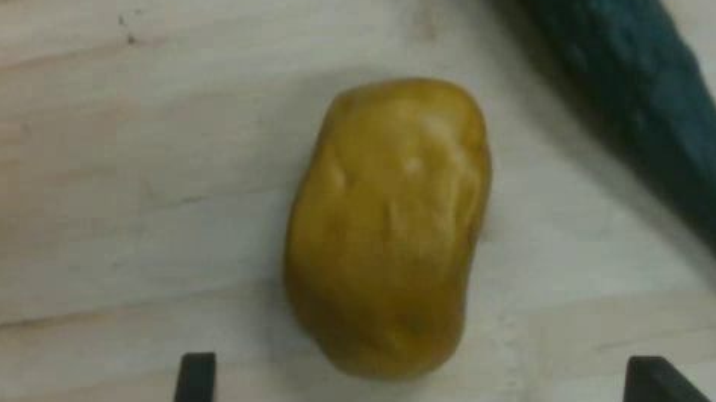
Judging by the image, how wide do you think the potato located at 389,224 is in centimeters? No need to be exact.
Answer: 5 centimeters.
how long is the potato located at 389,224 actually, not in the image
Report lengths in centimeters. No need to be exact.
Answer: 9 centimeters.
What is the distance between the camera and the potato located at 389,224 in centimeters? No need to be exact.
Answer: 26 centimeters.
